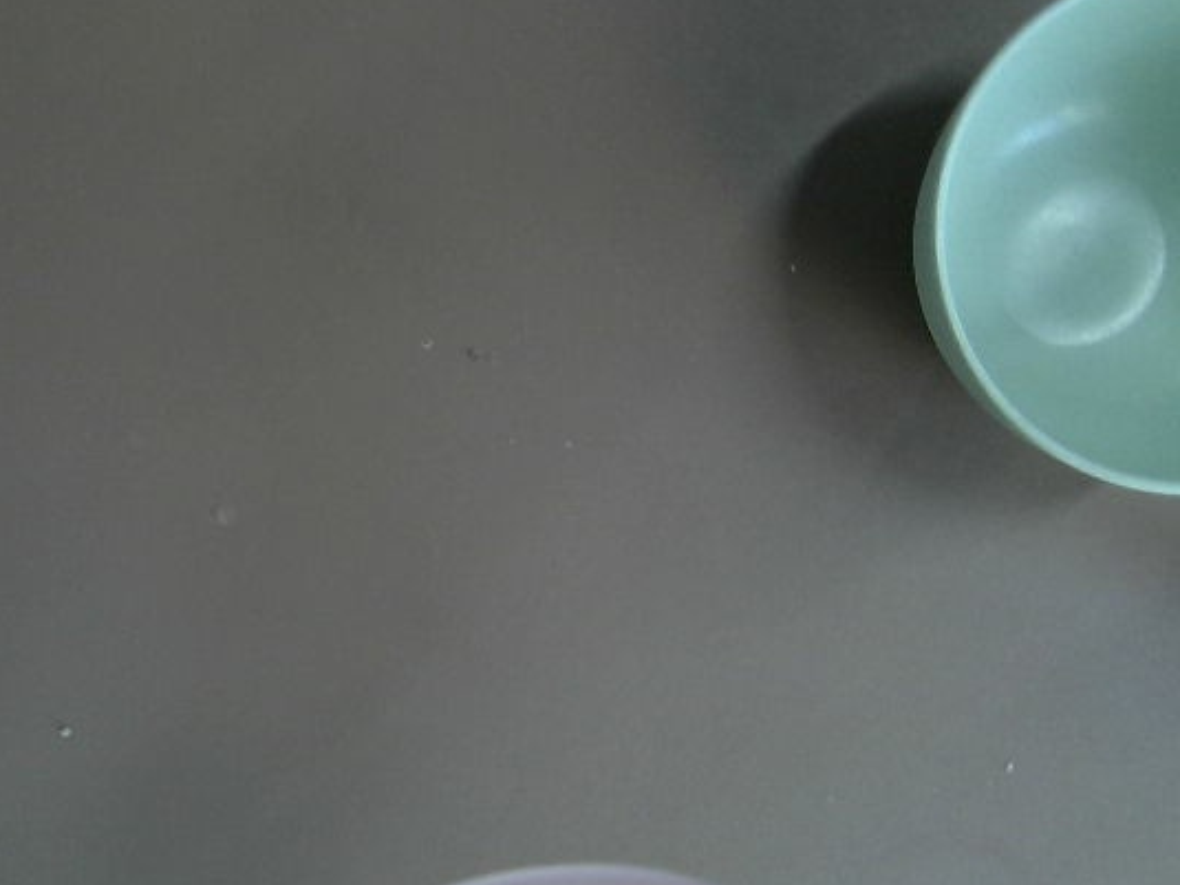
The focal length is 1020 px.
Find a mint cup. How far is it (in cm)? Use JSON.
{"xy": [1050, 195], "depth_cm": 30.3}
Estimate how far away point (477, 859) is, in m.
0.32
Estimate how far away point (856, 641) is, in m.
0.32
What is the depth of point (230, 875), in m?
0.32
